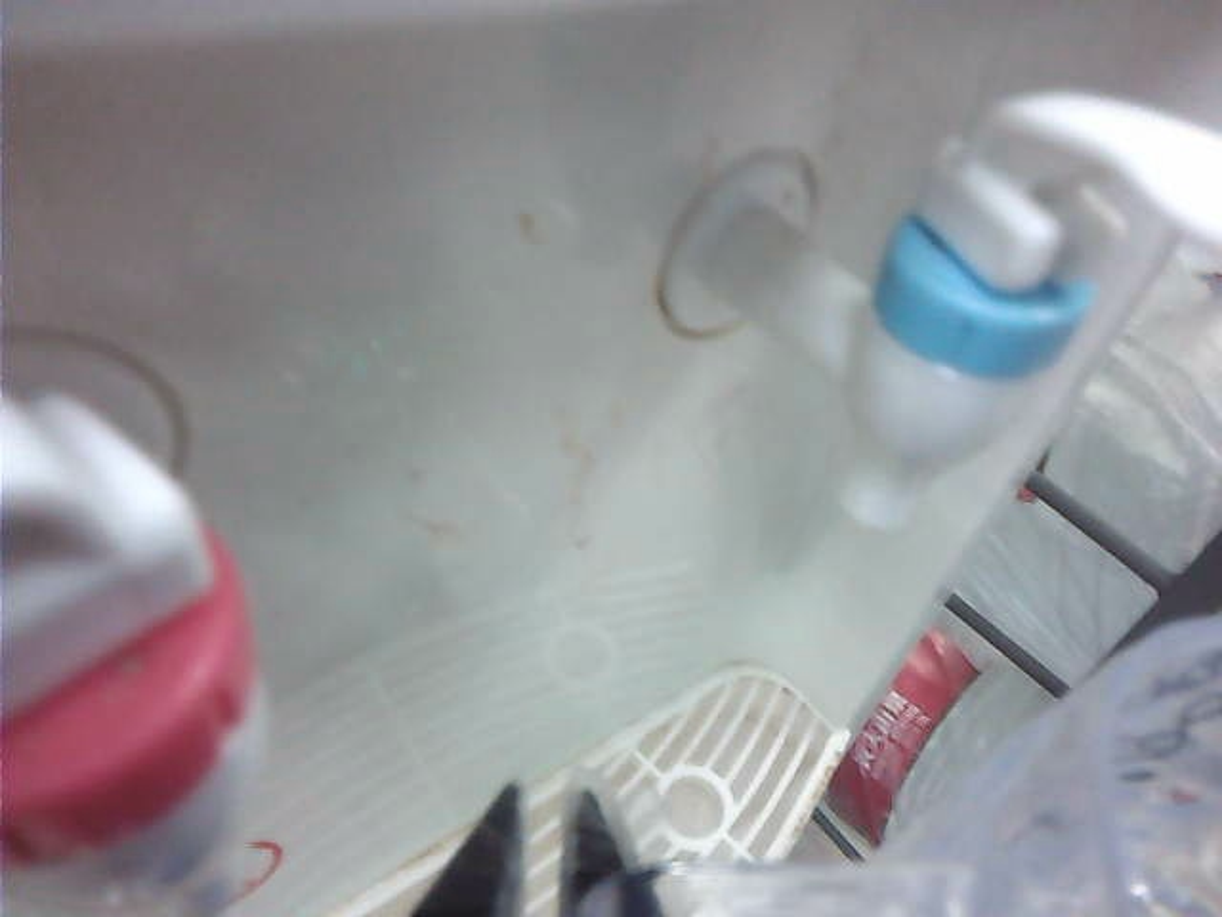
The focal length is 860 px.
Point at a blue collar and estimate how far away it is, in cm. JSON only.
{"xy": [984, 297], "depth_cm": 9.8}
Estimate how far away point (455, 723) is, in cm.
18.7
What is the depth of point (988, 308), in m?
0.098
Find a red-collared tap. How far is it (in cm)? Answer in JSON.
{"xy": [117, 707], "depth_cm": 5.5}
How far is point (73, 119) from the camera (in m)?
0.075
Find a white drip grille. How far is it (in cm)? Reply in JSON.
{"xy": [707, 784], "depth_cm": 24.9}
